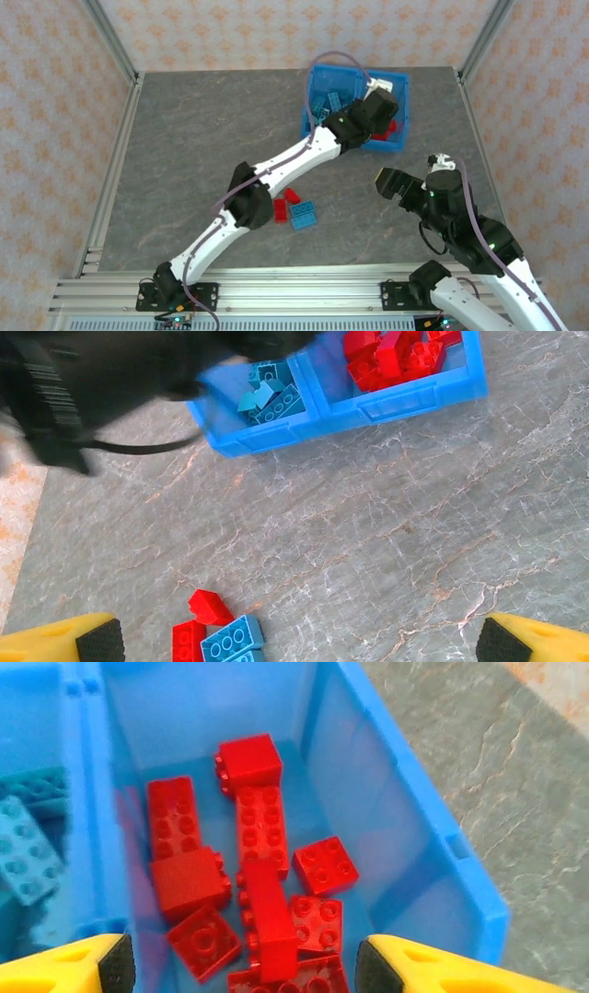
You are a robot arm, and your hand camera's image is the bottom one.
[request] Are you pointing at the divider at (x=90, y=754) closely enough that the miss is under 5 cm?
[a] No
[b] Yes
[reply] a
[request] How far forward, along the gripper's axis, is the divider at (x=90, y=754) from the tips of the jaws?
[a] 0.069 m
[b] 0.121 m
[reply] b
